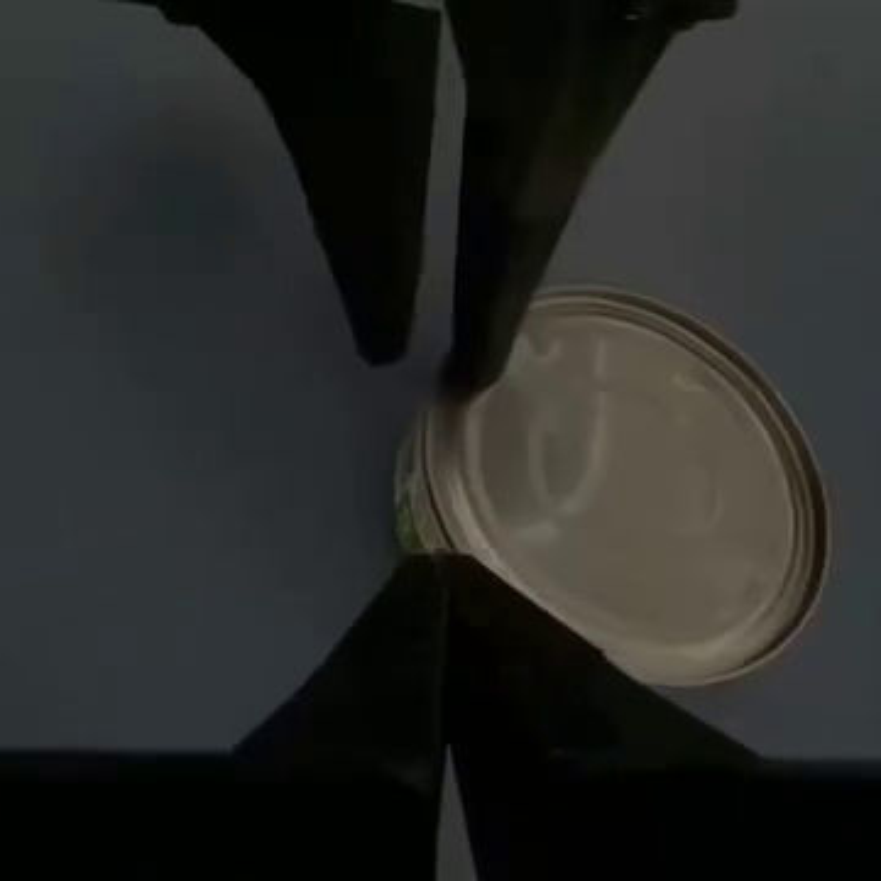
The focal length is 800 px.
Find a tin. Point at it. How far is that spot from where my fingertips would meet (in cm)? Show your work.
Where the fingertips would meet: at (436, 580), depth ≈ 10.9 cm
Tin: at (622, 480), depth ≈ 16.2 cm
Ahead = object depth - fingertip depth = 16.2 - 10.9 = 5.3 cm
Right of the fingertips ≈ 4.3 cm
Down from the fingertips ≈ -1.1 cm
Total distance = √(ahead² + right² + down²) = √(5.3² + 4.3² + (-1.1)²) = 6.9 cm
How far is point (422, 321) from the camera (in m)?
0.204
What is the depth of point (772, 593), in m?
0.159
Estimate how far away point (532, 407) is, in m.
0.164
